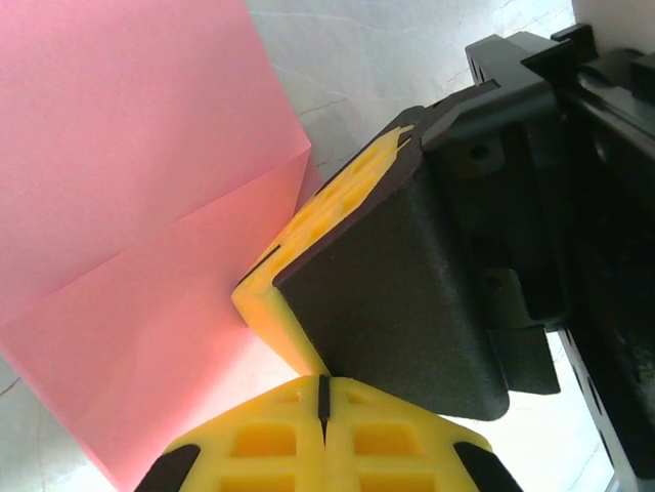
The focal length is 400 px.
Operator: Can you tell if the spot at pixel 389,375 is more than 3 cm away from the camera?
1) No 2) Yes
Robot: 2
